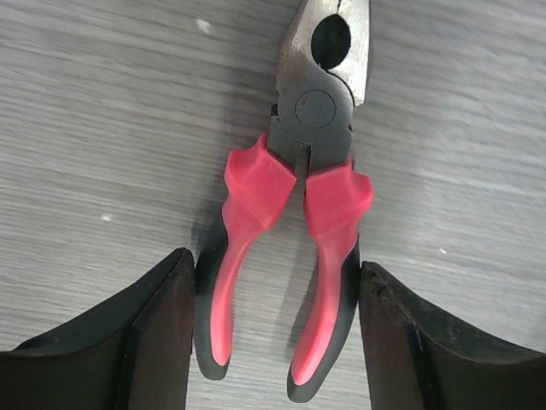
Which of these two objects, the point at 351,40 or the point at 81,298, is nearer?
the point at 351,40

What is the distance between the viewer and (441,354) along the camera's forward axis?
64mm

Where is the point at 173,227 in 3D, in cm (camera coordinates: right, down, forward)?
(-3.5, 0.8, 15.3)

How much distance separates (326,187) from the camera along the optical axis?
0.125m

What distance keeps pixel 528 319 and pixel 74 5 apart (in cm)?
20.0

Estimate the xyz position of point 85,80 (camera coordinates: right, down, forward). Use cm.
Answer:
(-5.4, -3.6, 12.7)

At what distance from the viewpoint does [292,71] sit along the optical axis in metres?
0.113

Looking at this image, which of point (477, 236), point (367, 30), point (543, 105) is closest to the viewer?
point (367, 30)

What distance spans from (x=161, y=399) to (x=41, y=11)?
0.344 ft

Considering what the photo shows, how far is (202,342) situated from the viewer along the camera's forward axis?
159 mm

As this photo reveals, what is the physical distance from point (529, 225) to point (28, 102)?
172 millimetres

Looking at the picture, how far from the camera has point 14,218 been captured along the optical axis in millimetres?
152

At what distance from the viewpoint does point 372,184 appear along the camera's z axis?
0.144 meters

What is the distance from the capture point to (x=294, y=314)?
174 mm

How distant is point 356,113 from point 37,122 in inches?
3.83

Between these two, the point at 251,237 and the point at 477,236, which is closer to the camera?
the point at 251,237

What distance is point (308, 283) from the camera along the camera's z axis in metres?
0.166

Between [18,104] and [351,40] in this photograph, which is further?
[18,104]

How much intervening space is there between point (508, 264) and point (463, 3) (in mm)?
98

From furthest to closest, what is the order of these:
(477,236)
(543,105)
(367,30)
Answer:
(477,236)
(543,105)
(367,30)

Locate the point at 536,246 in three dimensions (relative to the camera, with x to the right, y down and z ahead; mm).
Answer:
(99, 16, 157)

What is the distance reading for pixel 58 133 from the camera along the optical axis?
0.136m

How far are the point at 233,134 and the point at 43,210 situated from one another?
0.236 feet
